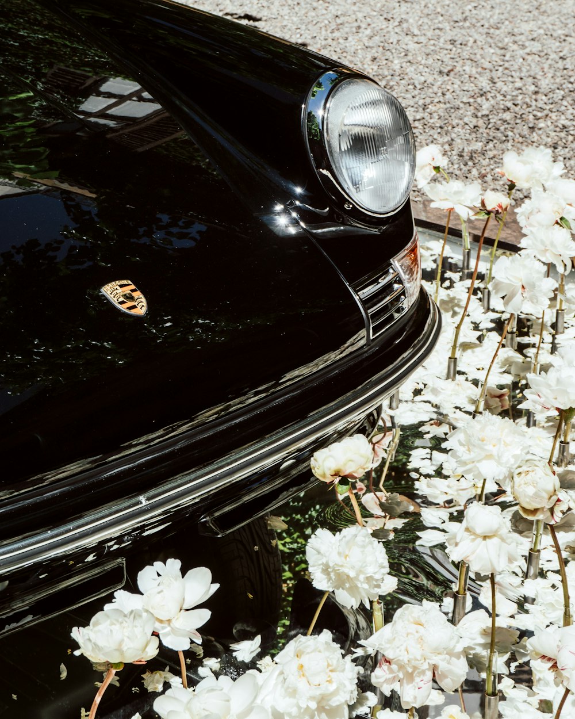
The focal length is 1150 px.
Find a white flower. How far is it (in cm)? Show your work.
Position in the image: (172, 601)
Edge pixels: (138, 580), (204, 623)
Size in pixels = √((204 - 138)² + (623 - 580)²) = 79 px
Real size ≈ 7.9 cm
Distance from the camera = focal length · real size / size in pixels = 1150 · 7.9 / 79 = 115.0 cm
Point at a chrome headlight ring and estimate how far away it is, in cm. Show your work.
Position in the image: (359, 144)
Edge pixels: (332, 71), (385, 215)
Size in pixels = √((385 - 332)² + (215 - 71)²) = 153 px
Real size ≈ 20.9 cm
Distance from the camera = focal length · real size / size in pixels = 1150 · 20.9 / 153 = 157.1 cm
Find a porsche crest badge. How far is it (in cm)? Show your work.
Position in the image: (126, 297)
Edge pixels: (104, 285), (146, 310)
Size in pixels = √((146 - 104)² + (310 - 285)²) = 49 px
Real size ≈ 5.8 cm
Distance from the camera = focal length · real size / size in pixels = 1150 · 5.8 / 49 = 136.1 cm
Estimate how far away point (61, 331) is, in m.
1.312
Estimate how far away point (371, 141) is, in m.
1.561
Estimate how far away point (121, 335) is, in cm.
133.0
